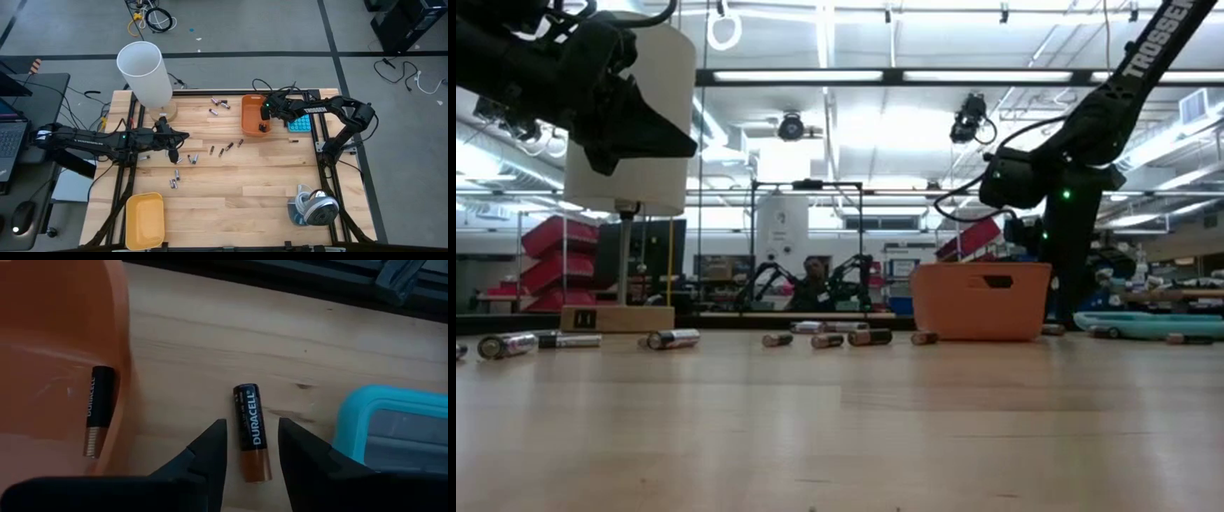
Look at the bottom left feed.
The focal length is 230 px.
- Sideways, where's the black-and-copper battery at (96, 409) compared to the fingertips in m?
= left: 0.071
